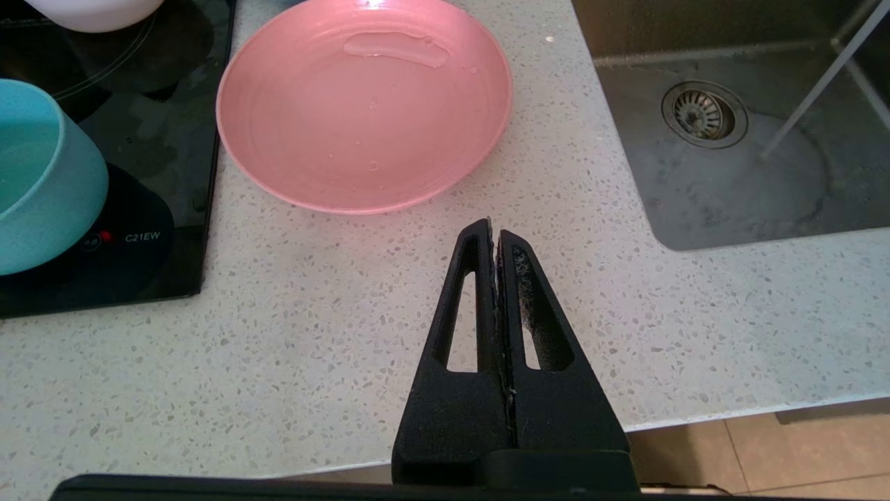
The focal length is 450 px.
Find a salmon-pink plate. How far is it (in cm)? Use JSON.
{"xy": [366, 105], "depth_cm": 34.7}
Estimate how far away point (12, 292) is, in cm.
27.4
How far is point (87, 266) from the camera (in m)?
0.280
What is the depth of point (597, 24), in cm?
59.2
